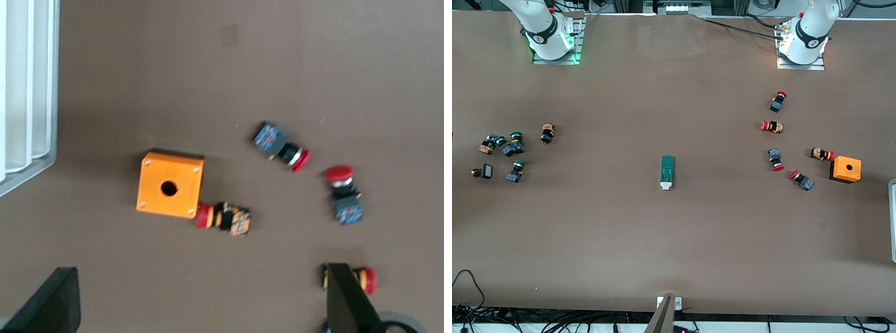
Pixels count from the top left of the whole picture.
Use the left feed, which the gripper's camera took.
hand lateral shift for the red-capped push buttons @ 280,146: Right by 76 millimetres
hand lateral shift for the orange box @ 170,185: Left by 72 millimetres
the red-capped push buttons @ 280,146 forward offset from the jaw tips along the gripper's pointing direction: 415 millimetres
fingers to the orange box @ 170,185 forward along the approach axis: 387 millimetres
